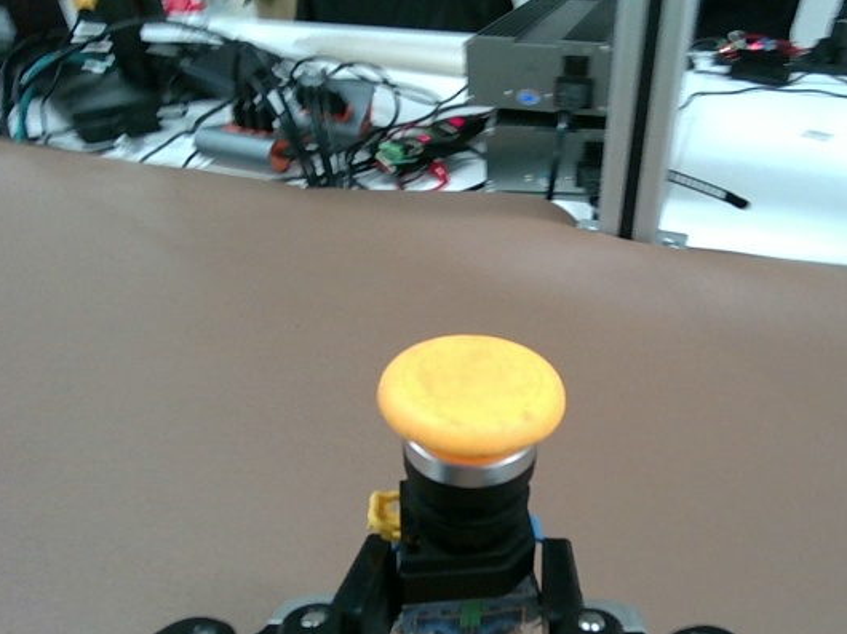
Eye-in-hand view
1. How wide is the button @ (470, 396), for grasping purposes (cm)? Don't use digits.
four centimetres
2. What depth would a depth sensor at the camera report for the button @ (470, 396) (cm)? Don't use digits.
twelve centimetres
